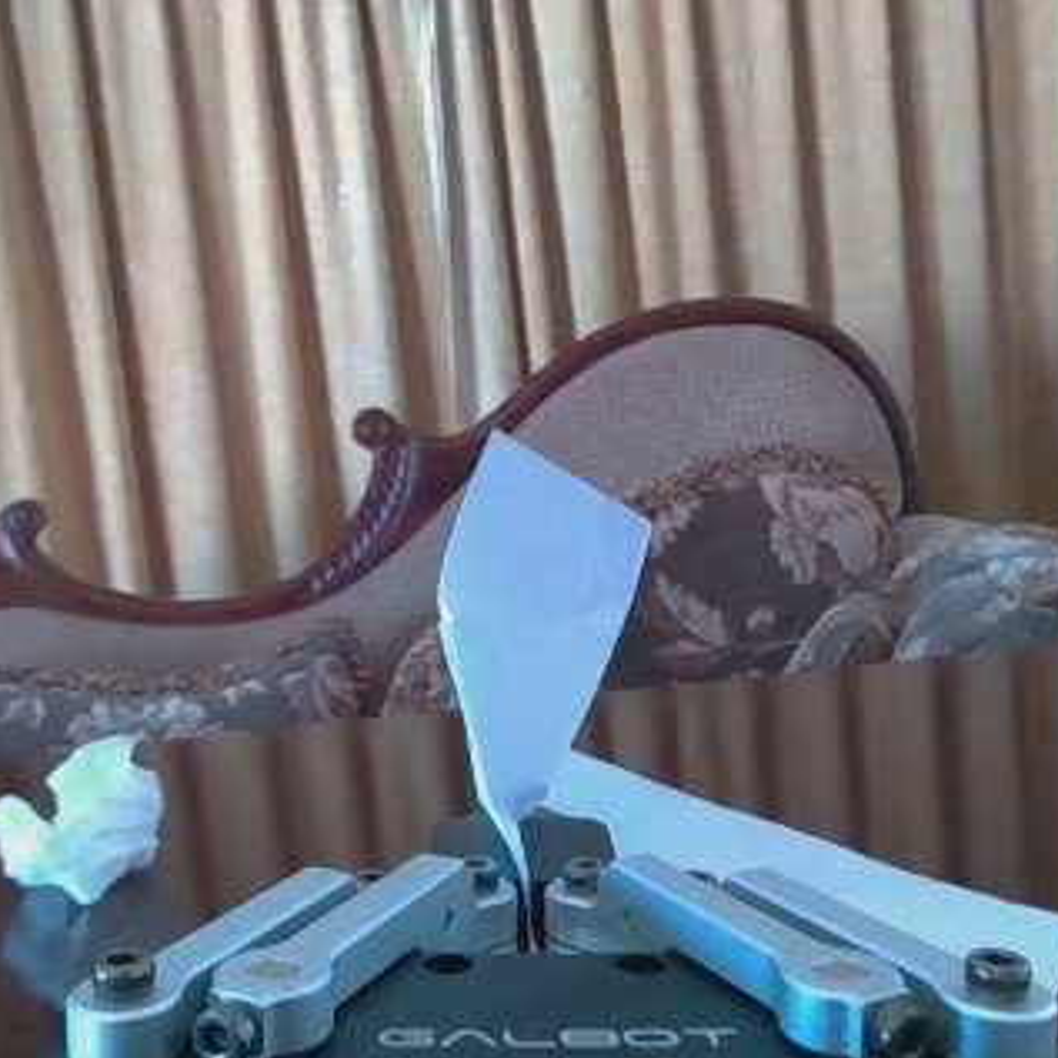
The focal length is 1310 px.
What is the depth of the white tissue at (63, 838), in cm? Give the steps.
Physical span ≈ 7.7 cm
Endpoints: (8, 872), (156, 781)
Apparent span = √((156 − 8)² + (872 − 781)²) = 174 px
Distance from the camera = focal length × physical span ÷ apparent span = 1310 × 7.7 ÷ 174 = 58.0 cm
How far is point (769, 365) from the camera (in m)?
1.937
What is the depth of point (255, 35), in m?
2.422
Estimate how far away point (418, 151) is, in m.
2.451
